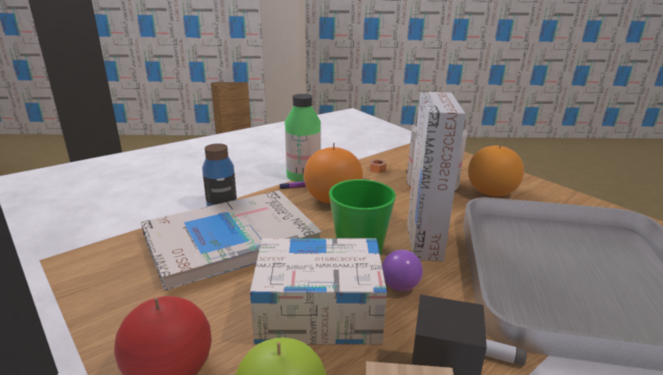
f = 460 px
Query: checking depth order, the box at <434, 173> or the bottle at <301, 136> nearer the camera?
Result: The box
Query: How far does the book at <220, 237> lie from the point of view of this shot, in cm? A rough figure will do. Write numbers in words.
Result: Fifty-four centimetres
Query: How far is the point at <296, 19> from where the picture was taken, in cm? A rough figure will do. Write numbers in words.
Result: Two hundred twenty-five centimetres
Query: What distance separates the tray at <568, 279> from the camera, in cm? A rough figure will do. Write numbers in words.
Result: Fifty centimetres
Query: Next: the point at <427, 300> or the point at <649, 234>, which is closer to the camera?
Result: The point at <427, 300>
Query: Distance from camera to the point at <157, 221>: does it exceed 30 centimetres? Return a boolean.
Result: True
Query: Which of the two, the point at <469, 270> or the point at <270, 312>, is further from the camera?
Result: The point at <469, 270>
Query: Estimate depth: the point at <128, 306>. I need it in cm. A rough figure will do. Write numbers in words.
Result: Forty-six centimetres
